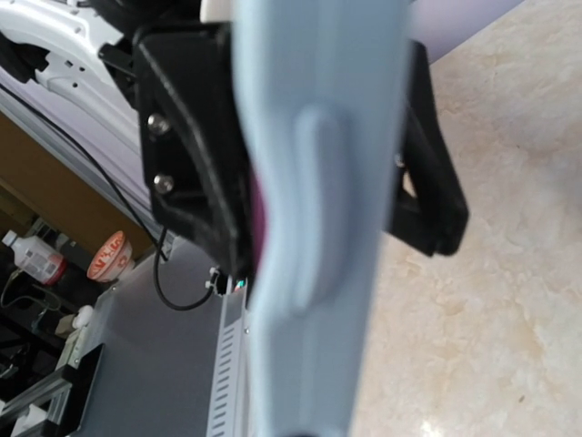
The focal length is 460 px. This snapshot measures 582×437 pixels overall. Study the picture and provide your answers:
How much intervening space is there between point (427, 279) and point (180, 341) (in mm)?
350

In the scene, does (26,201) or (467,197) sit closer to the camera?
(467,197)

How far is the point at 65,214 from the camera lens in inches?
61.79

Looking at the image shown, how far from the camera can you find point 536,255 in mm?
319

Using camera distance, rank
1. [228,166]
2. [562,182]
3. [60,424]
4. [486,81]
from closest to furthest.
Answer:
[228,166] < [562,182] < [486,81] < [60,424]

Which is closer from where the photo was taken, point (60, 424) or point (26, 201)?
point (60, 424)

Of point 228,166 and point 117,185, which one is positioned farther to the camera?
point 117,185

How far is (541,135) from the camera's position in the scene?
38.8 cm

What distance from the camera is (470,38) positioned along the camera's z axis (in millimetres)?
586

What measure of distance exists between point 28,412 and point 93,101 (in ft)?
2.085

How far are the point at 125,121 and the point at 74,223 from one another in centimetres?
130.0

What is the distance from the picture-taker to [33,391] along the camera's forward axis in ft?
2.630

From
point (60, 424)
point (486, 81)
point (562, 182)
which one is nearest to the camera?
point (562, 182)

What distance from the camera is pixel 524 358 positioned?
27.6 centimetres

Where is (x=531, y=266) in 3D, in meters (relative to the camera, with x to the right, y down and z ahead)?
(0.180, 0.035, 0.316)

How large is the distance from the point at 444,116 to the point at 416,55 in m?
0.399

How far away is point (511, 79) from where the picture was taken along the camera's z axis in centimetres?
46.9

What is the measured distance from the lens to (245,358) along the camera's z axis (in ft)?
1.560

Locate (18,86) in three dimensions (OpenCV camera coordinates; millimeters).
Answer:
(-427, -211, 663)

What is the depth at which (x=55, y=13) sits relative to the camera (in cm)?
30.9

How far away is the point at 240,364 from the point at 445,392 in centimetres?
23.6

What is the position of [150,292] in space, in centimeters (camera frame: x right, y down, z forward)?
(-23.0, 12.5, 76.2)
